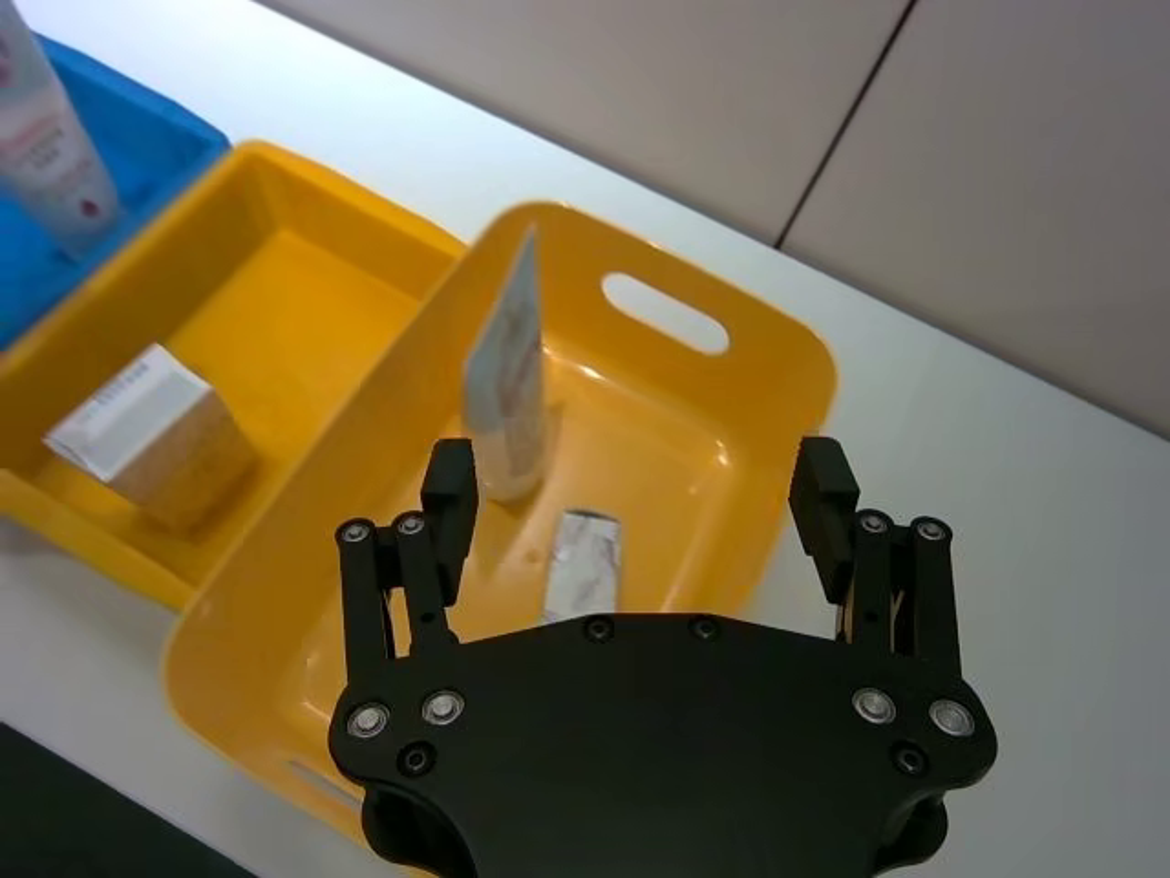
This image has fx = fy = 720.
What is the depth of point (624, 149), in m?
0.503
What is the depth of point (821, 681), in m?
0.115
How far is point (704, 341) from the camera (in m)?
0.498
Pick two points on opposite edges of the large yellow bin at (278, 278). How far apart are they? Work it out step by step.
Physical size ≈ 24.2 cm
Opposite edges: (51, 538), (334, 172)
Size in the image = √((334 - 51)² + (538 - 172)²) = 463 px
